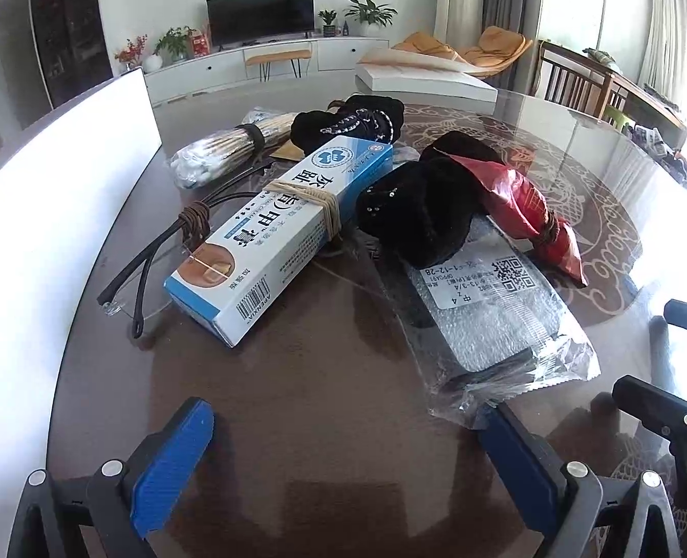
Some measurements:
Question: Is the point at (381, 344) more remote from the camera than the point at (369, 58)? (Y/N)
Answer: N.

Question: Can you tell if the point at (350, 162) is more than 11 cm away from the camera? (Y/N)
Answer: Y.

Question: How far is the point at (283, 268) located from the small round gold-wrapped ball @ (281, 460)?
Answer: Can't see any small round gold-wrapped ball.

